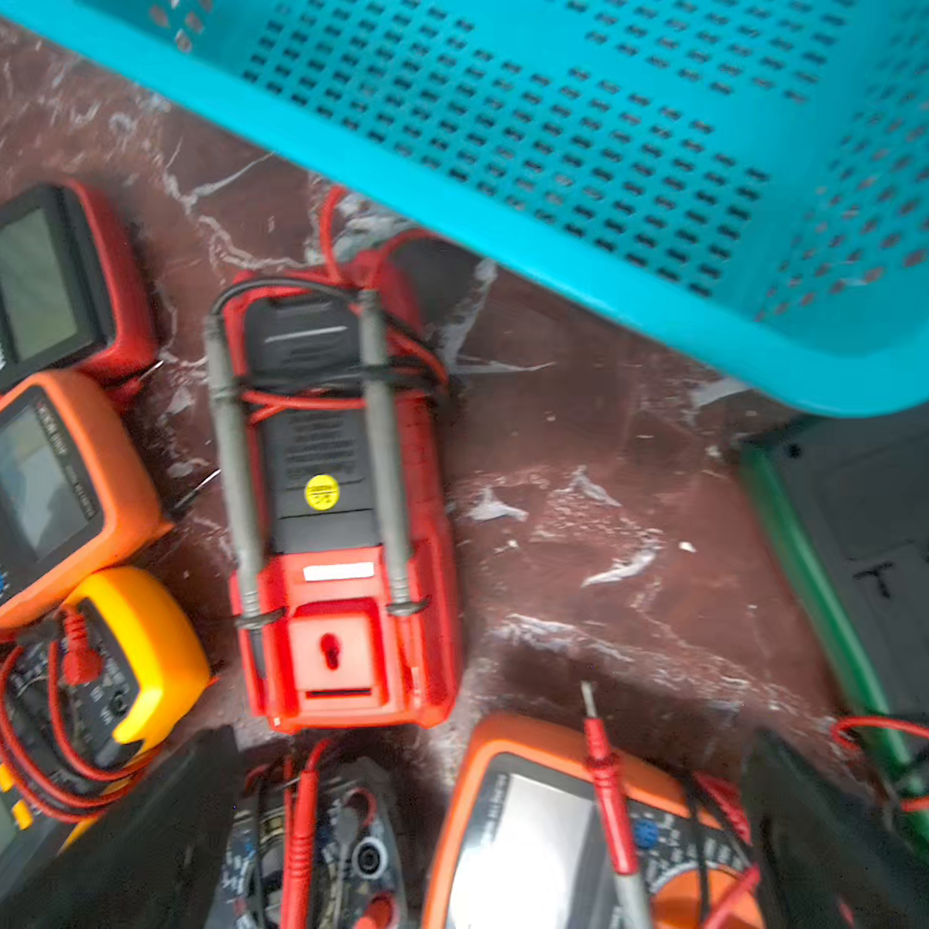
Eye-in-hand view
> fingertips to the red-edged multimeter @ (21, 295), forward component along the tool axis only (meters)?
0.181
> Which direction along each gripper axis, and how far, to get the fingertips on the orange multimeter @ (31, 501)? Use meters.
0.191 to the left; 0.026 down; 0.125 forward
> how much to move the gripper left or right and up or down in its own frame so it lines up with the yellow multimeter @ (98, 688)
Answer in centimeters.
15.4 to the left; 8.3 down
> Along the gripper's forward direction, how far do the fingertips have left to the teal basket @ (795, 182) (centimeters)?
18.8
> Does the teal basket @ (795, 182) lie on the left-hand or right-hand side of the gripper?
right
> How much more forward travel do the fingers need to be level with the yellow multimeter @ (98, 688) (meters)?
0.085
